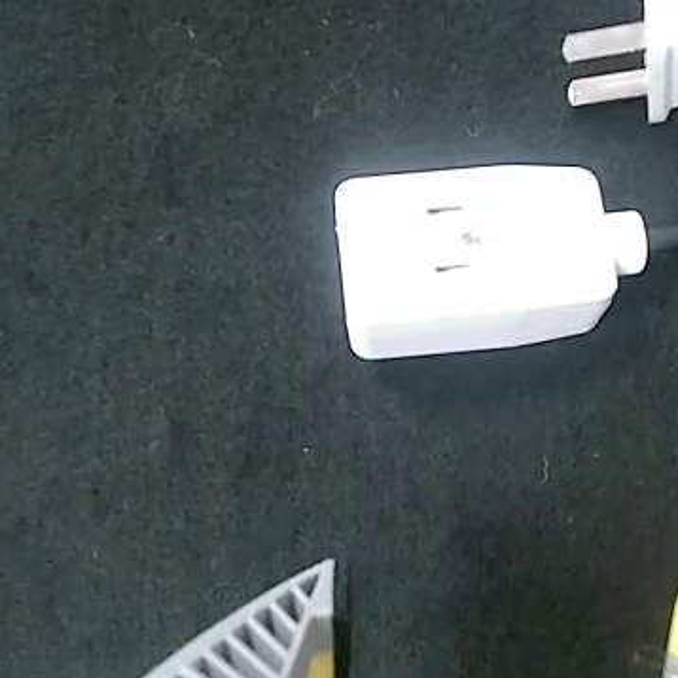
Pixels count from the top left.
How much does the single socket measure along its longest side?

56 mm or so.

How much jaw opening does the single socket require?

I'd put it at 33 mm.

